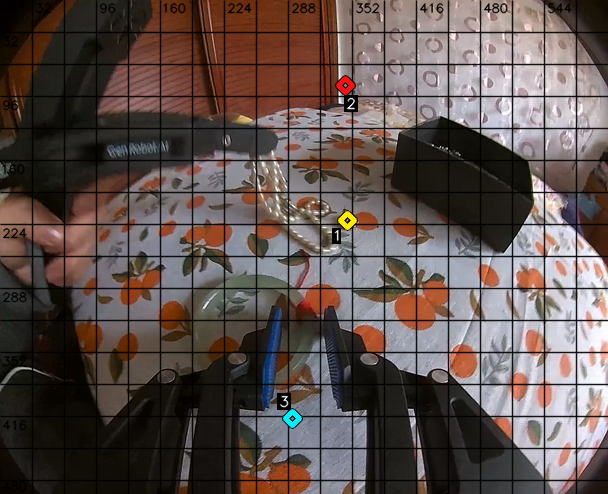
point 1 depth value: 17.8 cm
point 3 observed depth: 9.6 cm
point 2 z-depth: 180.7 cm
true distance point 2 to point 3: 248.1 cm
